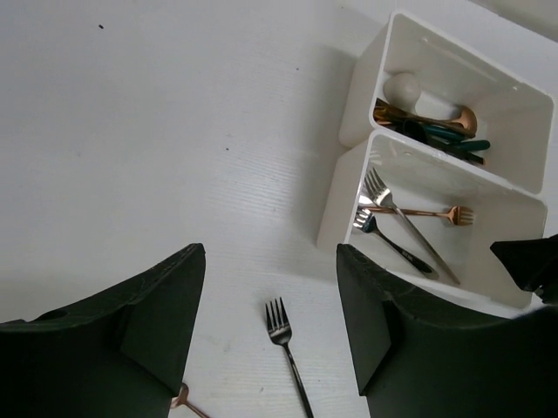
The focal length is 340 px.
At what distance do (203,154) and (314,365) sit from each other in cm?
27.9

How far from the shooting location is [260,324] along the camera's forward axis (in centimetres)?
38.8

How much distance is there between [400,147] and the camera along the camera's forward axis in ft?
1.150

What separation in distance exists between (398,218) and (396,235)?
23 millimetres

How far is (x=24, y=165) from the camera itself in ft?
1.055

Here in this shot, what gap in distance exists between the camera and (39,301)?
1.051ft

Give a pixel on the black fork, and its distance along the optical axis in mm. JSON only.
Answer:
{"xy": [283, 334], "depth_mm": 391}

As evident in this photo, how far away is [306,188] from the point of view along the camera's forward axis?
0.414 metres

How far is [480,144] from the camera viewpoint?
1.580 ft

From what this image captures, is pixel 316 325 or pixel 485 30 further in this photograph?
pixel 485 30

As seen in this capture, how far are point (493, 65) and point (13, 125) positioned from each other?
518mm

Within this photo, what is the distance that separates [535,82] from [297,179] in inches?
18.00

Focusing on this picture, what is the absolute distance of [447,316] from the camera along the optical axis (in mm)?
69

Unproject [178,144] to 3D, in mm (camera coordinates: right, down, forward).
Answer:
(-112, -75, 368)

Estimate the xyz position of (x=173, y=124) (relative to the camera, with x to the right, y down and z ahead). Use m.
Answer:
(-0.117, -0.096, 0.367)

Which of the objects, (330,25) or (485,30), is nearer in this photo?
(330,25)

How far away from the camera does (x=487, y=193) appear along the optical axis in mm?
431

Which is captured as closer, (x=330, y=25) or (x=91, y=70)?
(x=91, y=70)
